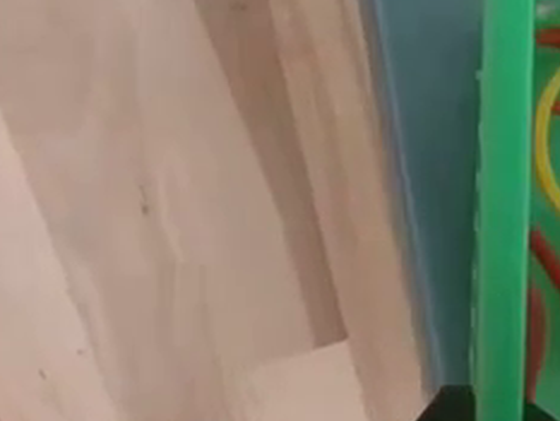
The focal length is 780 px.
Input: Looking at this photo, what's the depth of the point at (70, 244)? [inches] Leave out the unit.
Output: 11.3
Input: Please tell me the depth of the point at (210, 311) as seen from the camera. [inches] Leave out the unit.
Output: 11.6
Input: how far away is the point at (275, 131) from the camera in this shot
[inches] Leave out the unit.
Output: 10.9
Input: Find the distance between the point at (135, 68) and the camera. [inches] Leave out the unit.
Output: 10.7
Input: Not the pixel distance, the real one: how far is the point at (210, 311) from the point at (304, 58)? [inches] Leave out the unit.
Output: 3.8
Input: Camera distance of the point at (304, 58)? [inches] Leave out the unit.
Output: 10.7
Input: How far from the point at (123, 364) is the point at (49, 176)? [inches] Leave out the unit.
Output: 2.9
